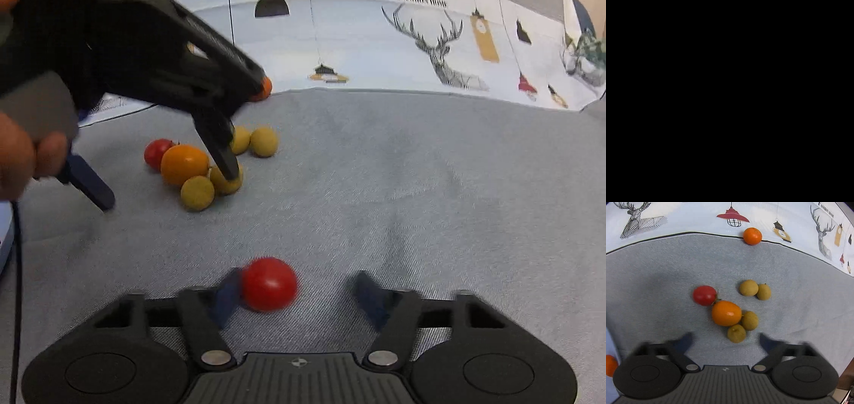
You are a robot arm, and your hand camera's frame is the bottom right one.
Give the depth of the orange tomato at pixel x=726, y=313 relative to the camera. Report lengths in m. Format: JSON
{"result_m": 0.144}
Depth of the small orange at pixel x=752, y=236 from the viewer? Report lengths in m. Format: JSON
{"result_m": 0.183}
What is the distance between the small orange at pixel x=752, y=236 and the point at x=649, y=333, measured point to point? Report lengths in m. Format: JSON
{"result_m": 0.238}
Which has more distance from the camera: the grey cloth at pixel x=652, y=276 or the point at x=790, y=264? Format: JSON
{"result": "point at x=790, y=264"}
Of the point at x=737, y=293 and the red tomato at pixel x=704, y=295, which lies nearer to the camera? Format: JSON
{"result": "red tomato at pixel x=704, y=295"}
